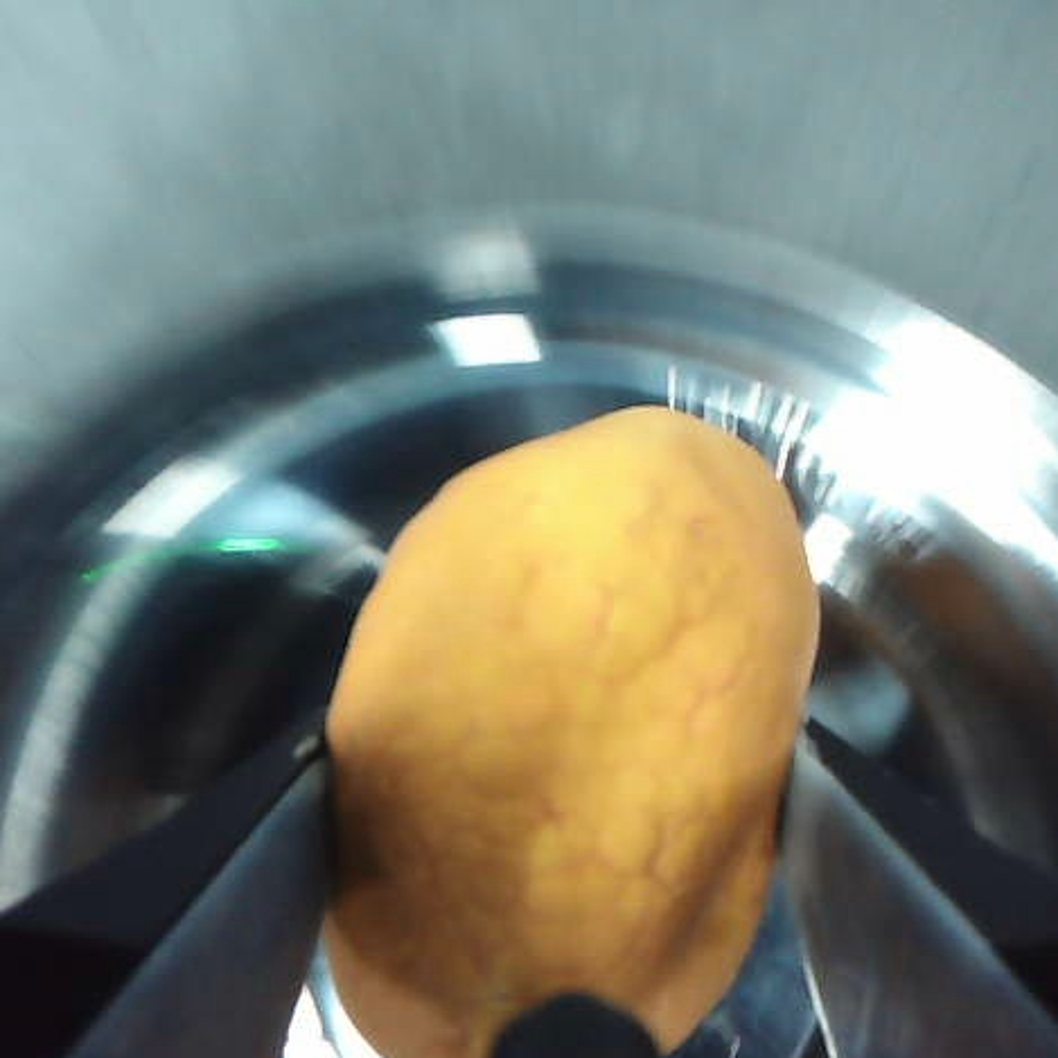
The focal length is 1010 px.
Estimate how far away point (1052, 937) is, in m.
0.079
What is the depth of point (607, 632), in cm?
9.8
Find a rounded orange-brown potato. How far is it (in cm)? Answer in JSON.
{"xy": [578, 664], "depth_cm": 9.7}
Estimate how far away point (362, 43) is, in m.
0.363
